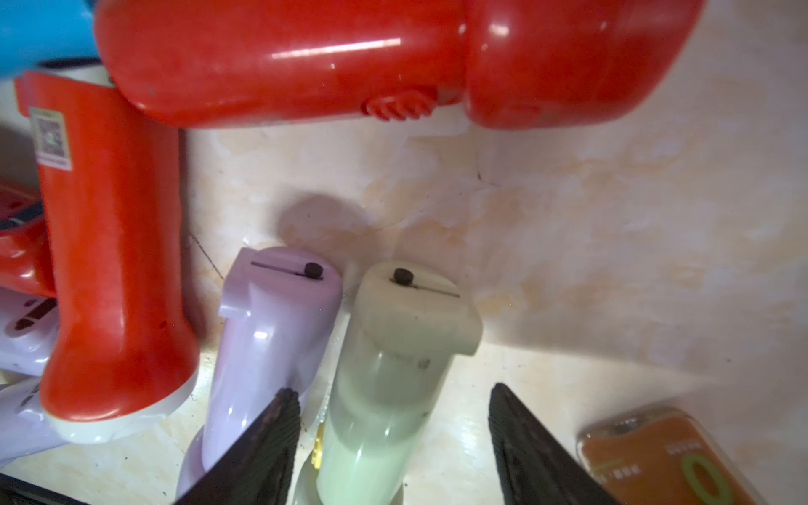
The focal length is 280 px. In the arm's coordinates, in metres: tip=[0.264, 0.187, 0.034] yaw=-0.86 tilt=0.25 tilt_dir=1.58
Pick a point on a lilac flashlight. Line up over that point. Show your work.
Lilac flashlight: pixel (271, 323)
Spot straight below the gripper: (395, 404)
Error right in the picture: about -0.037 m
Error up in the picture: about 0.029 m
Picture right, in the arm's axes = (cos(yaw), sin(yaw)) = (cos(-0.86), sin(-0.86)) = (0.652, -0.758)
Picture up, in the arm's axes = (-sin(yaw), cos(yaw)) = (0.758, 0.652)
Move = error right * picture right + error up * picture up = -0.037 * (0.652, -0.758) + 0.029 * (0.758, 0.652) = (-0.002, 0.047) m
New position = tip + move = (0.264, 0.187) + (-0.002, 0.047) = (0.262, 0.234) m
Distance to move = sqrt((-0.002)^2 + 0.047^2) = 0.047 m
Lined up before the move (within 0.02 m)? 0.047 >= 0.02, so no
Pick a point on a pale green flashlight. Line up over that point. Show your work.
Pale green flashlight: pixel (394, 346)
Spot straight below the gripper: (395, 404)
Error right in the picture: about 0.001 m
Error up in the picture: about 0.027 m
Picture right, in the arm's axes = (cos(yaw), sin(yaw)) = (cos(-0.86), sin(-0.86)) = (0.652, -0.758)
Picture up, in the arm's axes = (-sin(yaw), cos(yaw)) = (0.758, 0.652)
Move = error right * picture right + error up * picture up = 0.001 * (0.652, -0.758) + 0.027 * (0.758, 0.652) = (0.021, 0.017) m
New position = tip + move = (0.264, 0.187) + (0.021, 0.017) = (0.285, 0.204) m
Distance to move = sqrt(0.021^2 + 0.017^2) = 0.027 m
Lined up before the move (within 0.02 m)? 0.027 >= 0.02, so no
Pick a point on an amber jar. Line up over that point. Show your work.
Amber jar: pixel (673, 458)
Spot straight below the gripper: (395, 404)
Error right in the picture: about 0.091 m
Error up in the picture: about -0.014 m
Picture right, in the arm's axes = (cos(yaw), sin(yaw)) = (cos(-0.86), sin(-0.86)) = (0.652, -0.758)
Picture up, in the arm's axes = (-sin(yaw), cos(yaw)) = (0.758, 0.652)
Move = error right * picture right + error up * picture up = 0.091 * (0.652, -0.758) + (-0.014) * (0.758, 0.652) = (0.049, -0.078) m
New position = tip + move = (0.264, 0.187) + (0.049, -0.078) = (0.313, 0.109) m
Distance to move = sqrt(0.049^2 + (-0.078)^2) = 0.092 m
Lined up before the move (within 0.02 m)? 0.092 >= 0.02, so no
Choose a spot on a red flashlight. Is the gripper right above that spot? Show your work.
Red flashlight: pixel (305, 65)
Spot straight below the gripper: (395, 404)
Error right in the picture: about -0.017 m
Error up in the picture: about 0.092 m
Picture right, in the arm's axes = (cos(yaw), sin(yaw)) = (cos(-0.86), sin(-0.86)) = (0.652, -0.758)
Picture up, in the arm's axes = (-sin(yaw), cos(yaw)) = (0.758, 0.652)
Move = error right * picture right + error up * picture up = -0.017 * (0.652, -0.758) + 0.092 * (0.758, 0.652) = (0.059, 0.073) m
New position = tip + move = (0.264, 0.187) + (0.059, 0.073) = (0.323, 0.260) m
Distance to move = sqrt(0.059^2 + 0.073^2) = 0.094 m
Lined up (within 0.02 m)? 0.094 >= 0.02, so no
